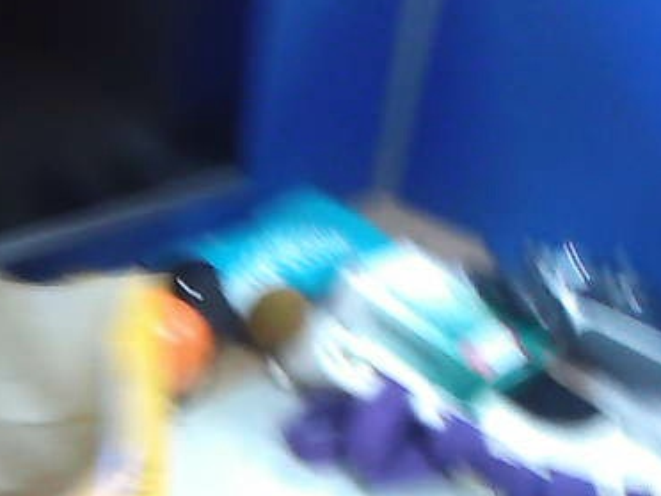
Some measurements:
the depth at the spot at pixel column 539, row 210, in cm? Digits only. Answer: 91.1
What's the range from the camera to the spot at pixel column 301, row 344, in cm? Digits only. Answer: 66.7
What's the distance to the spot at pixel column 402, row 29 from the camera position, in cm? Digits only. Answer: 94.8
